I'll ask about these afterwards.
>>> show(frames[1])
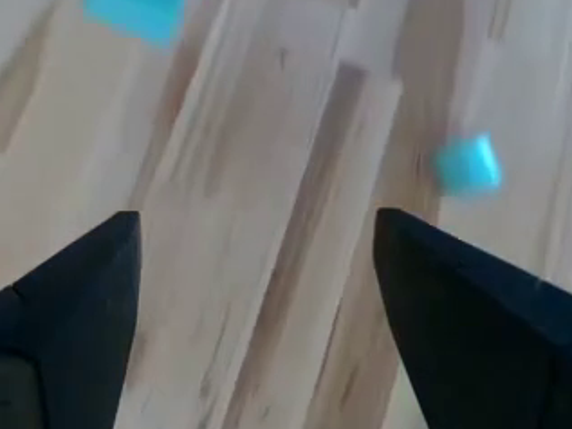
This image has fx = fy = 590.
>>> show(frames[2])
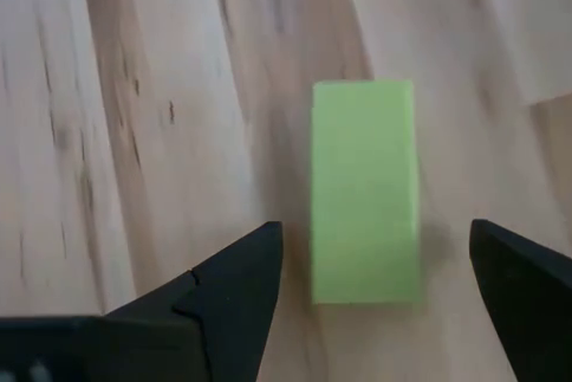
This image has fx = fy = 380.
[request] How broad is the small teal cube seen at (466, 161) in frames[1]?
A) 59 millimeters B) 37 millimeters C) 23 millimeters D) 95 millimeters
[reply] B)
